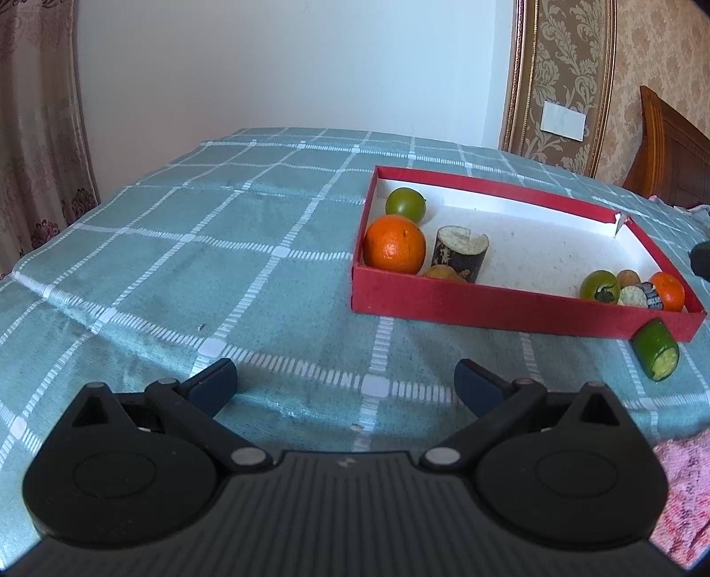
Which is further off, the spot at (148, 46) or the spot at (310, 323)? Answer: spot at (148, 46)
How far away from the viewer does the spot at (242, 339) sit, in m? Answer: 0.174
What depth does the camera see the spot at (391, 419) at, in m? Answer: 0.140
